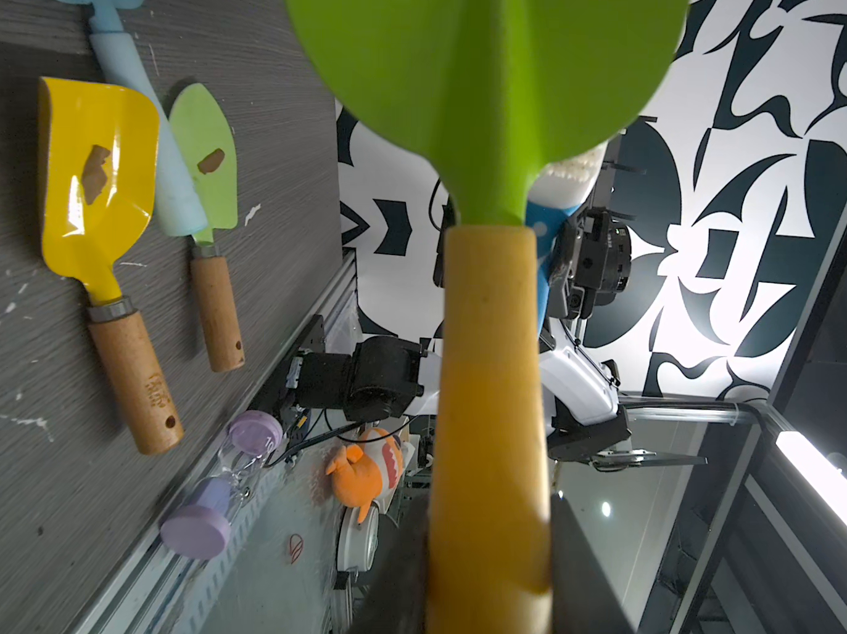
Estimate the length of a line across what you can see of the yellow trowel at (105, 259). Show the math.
Real span ≈ 15.5 cm
Edge pixels: (92, 83), (117, 402)
Apparent span = √((117 − 92)² + (402 − 83)²) = 320 px
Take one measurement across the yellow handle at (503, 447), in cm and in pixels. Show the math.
Real span ≈ 1.7 cm
Edge pixels: (435, 447), (545, 447)
Apparent span = 545 − 435 = 110 px
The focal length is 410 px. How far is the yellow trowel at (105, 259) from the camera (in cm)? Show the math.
Distance from the camera = focal length × real span / apparent span = 410 × 15.5 / 320 = 19.9 cm
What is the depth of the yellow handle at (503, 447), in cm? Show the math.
Distance from the camera = focal length × real span / apparent span = 410 × 1.7 / 110 = 6.3 cm
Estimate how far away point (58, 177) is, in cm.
18.8
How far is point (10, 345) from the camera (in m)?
0.183
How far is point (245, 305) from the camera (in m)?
0.393
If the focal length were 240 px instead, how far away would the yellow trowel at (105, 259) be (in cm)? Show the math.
Distance from the camera = focal length × real span / apparent span = 240 × 15.5 / 320 = 11.6 cm
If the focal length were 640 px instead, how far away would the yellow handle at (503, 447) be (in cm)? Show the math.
Distance from the camera = focal length × real span / apparent span = 640 × 1.7 / 110 = 9.9 cm
